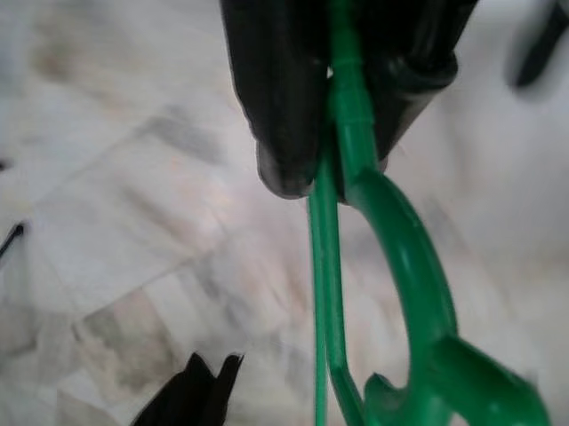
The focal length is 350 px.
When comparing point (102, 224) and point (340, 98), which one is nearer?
point (340, 98)

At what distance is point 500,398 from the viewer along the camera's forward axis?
48 millimetres

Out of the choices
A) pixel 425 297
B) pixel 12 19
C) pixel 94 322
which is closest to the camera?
pixel 425 297

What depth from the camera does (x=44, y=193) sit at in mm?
835

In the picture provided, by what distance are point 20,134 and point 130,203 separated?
0.307m

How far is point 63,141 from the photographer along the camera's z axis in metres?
0.810

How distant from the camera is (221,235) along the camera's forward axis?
0.820 m

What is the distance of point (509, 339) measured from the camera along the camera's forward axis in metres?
0.866

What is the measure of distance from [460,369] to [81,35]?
3.291 feet

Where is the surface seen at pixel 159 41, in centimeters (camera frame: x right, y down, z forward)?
(-28.4, -40.3, 78.6)

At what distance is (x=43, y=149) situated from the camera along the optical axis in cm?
81.6

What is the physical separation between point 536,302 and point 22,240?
1.273m

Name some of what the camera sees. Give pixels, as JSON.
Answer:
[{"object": "green plastic hanger", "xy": [391, 258]}]

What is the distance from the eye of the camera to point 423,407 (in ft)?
0.187

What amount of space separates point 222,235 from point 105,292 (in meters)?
0.369

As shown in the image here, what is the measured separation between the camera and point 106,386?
3.443 ft

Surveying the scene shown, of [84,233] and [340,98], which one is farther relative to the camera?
[84,233]

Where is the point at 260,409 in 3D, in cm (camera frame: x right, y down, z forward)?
(-7.1, 56.6, 103.2)
